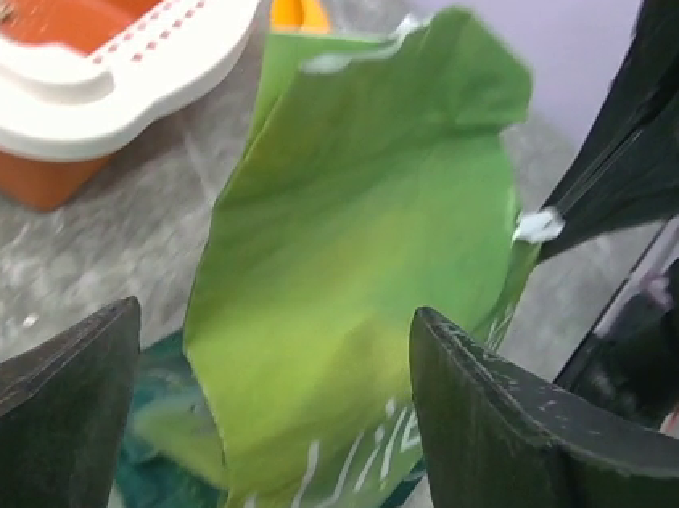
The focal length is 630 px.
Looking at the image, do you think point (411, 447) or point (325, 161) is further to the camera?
point (411, 447)

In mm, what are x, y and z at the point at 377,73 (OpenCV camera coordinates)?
(8, -40, 139)

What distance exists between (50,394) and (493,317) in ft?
0.497

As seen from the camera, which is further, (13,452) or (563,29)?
(563,29)

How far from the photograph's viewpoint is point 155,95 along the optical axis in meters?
0.342

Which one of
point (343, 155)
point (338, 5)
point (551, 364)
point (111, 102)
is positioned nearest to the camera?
point (343, 155)

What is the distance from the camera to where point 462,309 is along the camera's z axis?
197mm

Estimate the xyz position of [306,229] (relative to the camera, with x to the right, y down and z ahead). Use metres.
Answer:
(-0.008, -0.006, 0.155)

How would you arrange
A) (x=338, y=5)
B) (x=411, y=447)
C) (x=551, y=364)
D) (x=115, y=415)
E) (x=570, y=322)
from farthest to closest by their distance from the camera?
1. (x=338, y=5)
2. (x=570, y=322)
3. (x=551, y=364)
4. (x=411, y=447)
5. (x=115, y=415)

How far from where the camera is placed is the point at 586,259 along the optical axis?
2.016 feet

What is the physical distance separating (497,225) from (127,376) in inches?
4.85

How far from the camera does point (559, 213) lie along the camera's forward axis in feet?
0.845

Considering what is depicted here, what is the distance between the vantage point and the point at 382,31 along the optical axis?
706 millimetres

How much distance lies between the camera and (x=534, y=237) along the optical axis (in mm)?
229

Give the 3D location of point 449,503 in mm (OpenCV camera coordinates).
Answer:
(19, 44, 112)

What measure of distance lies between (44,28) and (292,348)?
443mm

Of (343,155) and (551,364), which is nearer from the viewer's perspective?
(343,155)

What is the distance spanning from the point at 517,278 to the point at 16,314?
282 millimetres

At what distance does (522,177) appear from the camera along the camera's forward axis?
0.649m

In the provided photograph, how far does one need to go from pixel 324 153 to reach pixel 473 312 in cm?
8.4

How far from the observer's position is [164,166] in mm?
462

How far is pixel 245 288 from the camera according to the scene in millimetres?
149

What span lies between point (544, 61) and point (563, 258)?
27.2 cm
